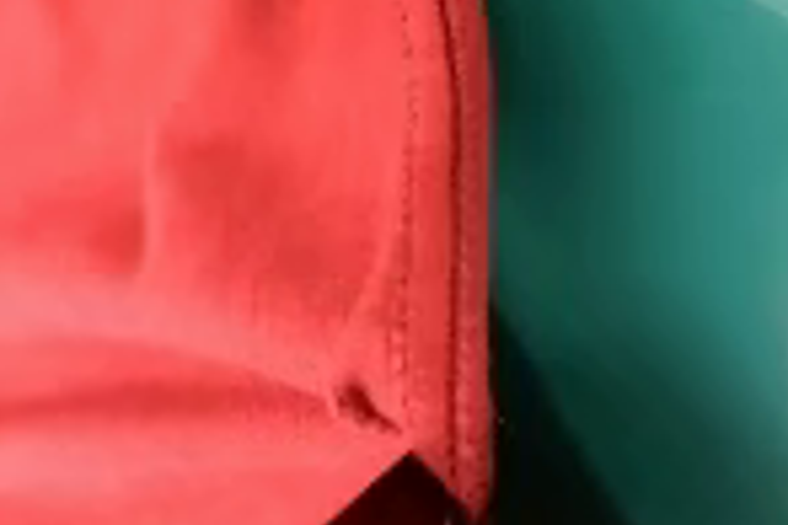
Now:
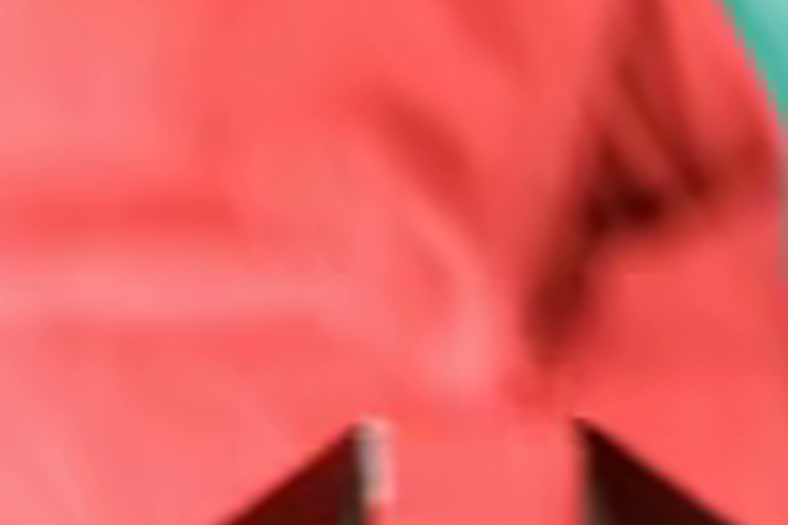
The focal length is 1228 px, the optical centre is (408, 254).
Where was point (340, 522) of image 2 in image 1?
on the gripper
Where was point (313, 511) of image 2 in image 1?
on the gripper
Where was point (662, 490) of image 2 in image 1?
on the gripper
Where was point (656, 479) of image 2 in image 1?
on the gripper
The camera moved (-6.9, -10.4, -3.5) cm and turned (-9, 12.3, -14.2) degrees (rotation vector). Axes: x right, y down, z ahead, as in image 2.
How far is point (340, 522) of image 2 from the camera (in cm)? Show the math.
In image 1: it moves with the camera, so can't triangulate
Depth ~ 13.4 cm
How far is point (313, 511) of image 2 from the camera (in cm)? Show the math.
In image 1: it moves with the camera, so can't triangulate
Depth ~ 13.4 cm
